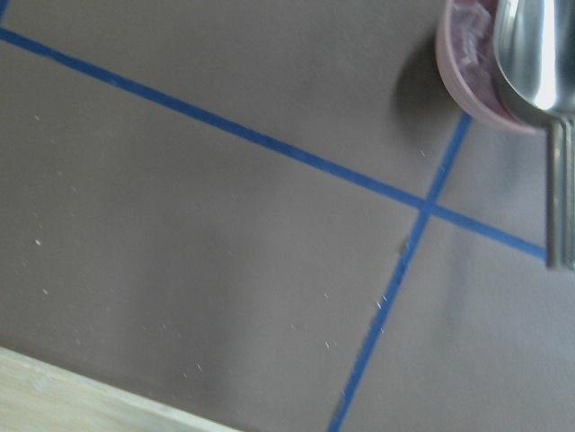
| camera depth of the surface at (331, 124) | 353mm |
| the surface at (286, 49) camera range | 350mm |
| distance the surface at (91, 49) to the surface at (286, 49) | 163mm |
| depth to the surface at (237, 305) | 355mm |
| the surface at (410, 42) observed depth | 353mm |
| depth at the surface at (203, 225) | 352mm |
| the surface at (410, 42) / the surface at (331, 124) distance | 97mm |
| the surface at (31, 26) depth value | 345mm |
